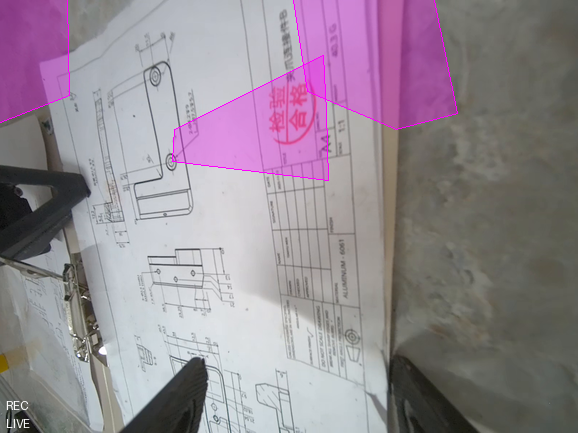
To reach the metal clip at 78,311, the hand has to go left.
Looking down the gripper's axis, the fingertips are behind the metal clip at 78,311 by 4.0 inches.
